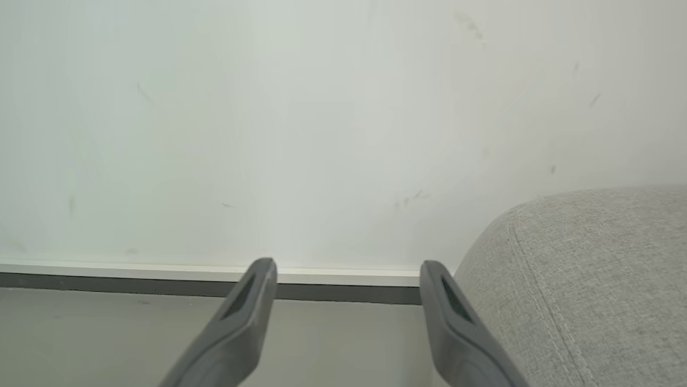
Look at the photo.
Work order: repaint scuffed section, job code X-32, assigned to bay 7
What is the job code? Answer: X-32
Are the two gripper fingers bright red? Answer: No, they're grey
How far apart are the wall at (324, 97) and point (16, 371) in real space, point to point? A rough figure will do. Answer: 650 millimetres
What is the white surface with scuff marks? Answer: A wall
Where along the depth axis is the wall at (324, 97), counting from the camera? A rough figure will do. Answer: 497 millimetres
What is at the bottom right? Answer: A rounded, fabric-covered object, likely furniture
